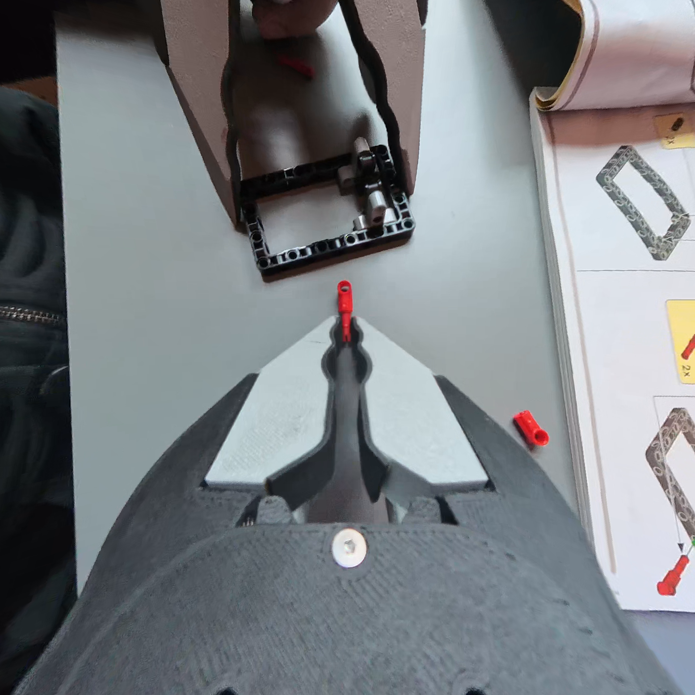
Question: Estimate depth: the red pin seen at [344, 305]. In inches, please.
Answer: 5.8 inches

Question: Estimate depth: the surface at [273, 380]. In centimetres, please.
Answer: 9.3 centimetres

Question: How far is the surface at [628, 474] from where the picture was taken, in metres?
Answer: 0.134 metres

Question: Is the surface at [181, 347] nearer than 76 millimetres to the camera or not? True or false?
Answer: false

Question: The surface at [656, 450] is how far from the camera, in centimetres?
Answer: 13.6 centimetres

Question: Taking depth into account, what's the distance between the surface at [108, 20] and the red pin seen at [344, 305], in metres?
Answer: 0.257 metres

